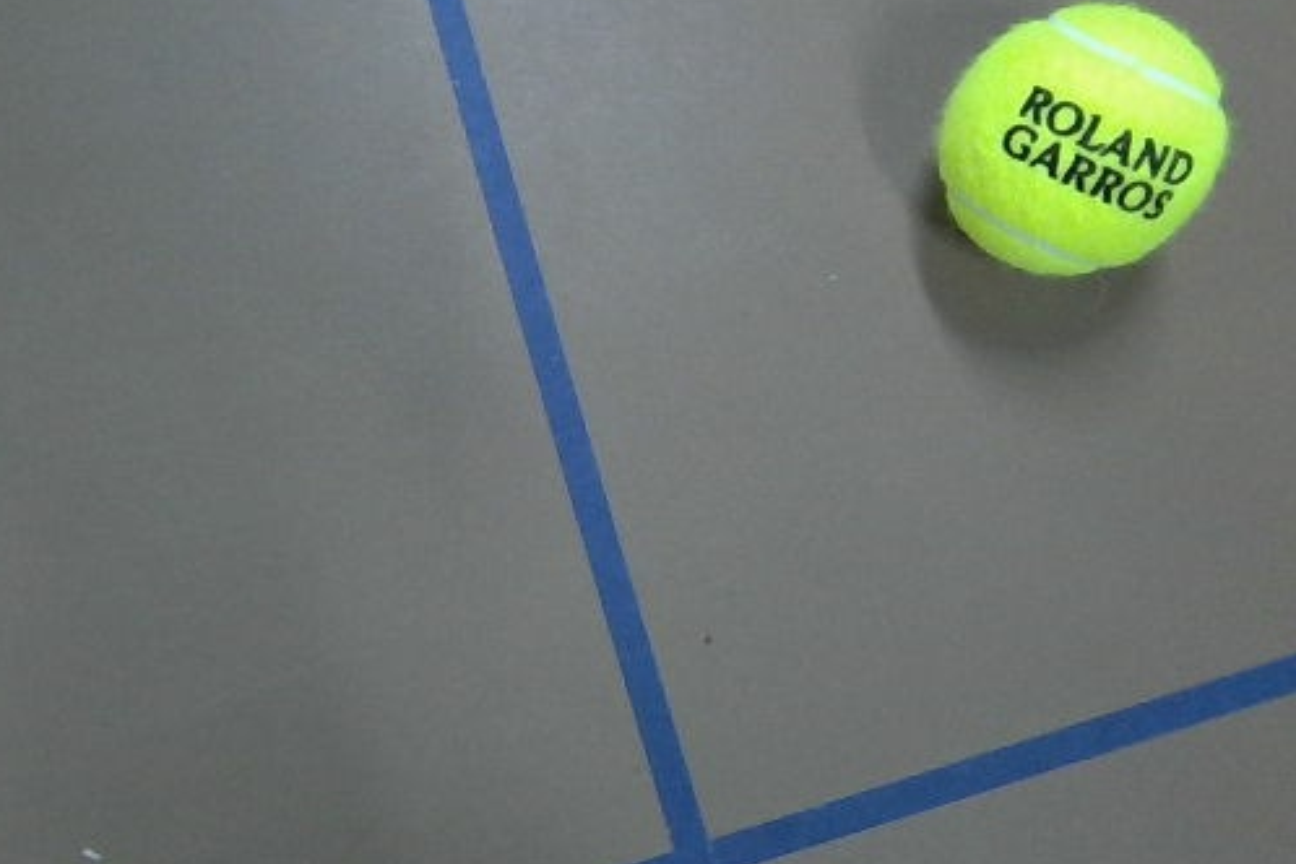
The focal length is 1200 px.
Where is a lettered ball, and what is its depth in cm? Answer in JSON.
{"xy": [1083, 139], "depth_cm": 29.0}
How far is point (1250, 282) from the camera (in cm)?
35.0
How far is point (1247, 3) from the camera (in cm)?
35.9
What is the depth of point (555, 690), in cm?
34.0
